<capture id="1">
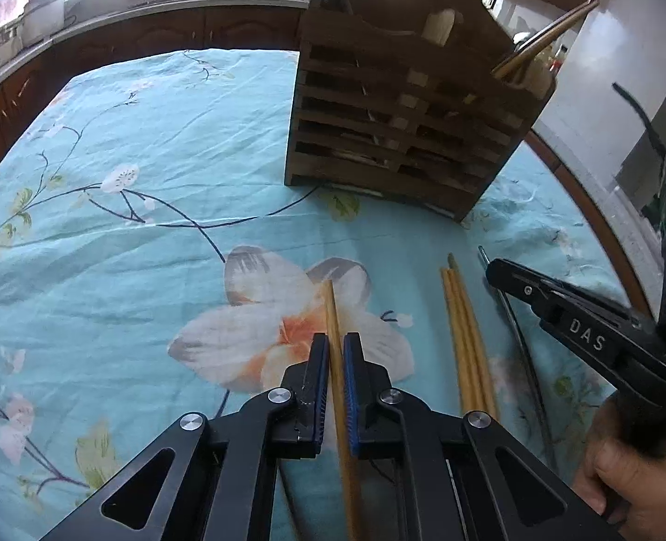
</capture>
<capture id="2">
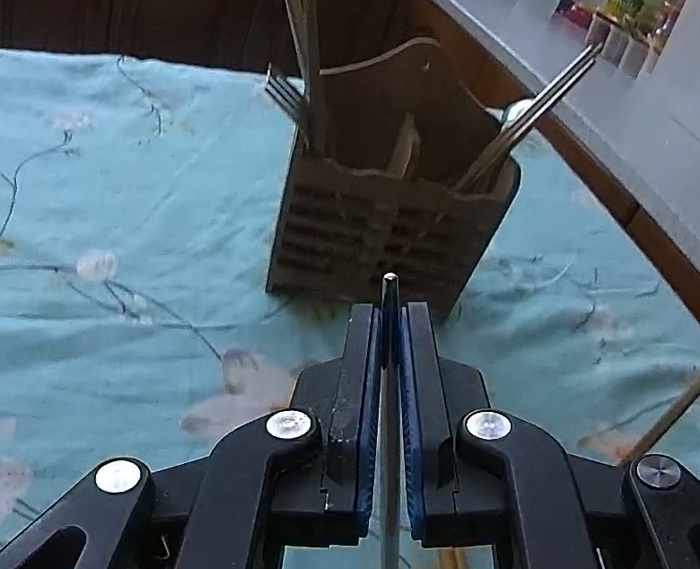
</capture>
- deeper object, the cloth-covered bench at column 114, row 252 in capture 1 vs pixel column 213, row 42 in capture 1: pixel column 213, row 42 in capture 1
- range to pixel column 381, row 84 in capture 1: 12.6 cm
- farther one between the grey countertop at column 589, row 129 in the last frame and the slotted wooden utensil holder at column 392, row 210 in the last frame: the grey countertop
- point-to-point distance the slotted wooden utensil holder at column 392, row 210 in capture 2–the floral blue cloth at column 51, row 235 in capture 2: 24.9 cm
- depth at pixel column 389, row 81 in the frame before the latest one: 12.4 cm
